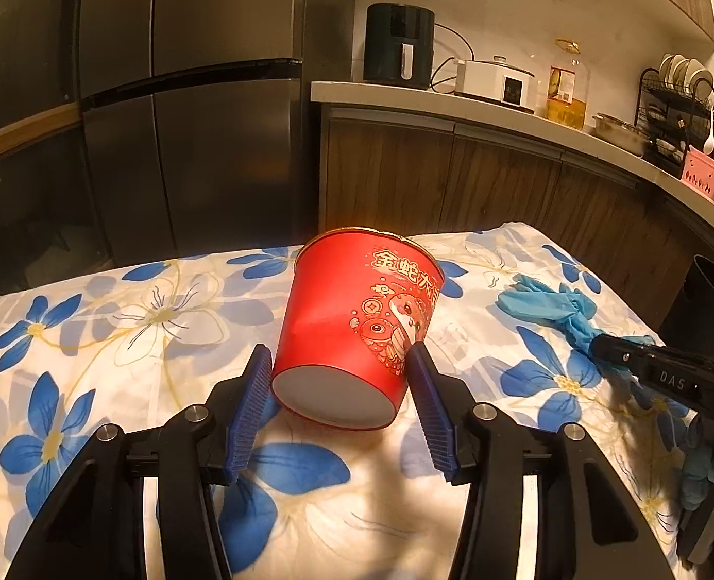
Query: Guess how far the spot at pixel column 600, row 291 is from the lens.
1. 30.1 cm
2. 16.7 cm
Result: 1
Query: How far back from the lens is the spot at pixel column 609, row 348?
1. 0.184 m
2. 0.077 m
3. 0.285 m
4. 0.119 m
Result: 1
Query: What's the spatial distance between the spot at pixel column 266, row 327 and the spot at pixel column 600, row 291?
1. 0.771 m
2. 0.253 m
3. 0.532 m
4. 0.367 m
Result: 4
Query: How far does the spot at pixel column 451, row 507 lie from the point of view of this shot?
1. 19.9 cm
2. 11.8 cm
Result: 2
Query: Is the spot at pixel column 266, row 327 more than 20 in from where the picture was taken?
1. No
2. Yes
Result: 1
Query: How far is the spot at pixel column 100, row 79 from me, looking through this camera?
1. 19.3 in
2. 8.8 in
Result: 1
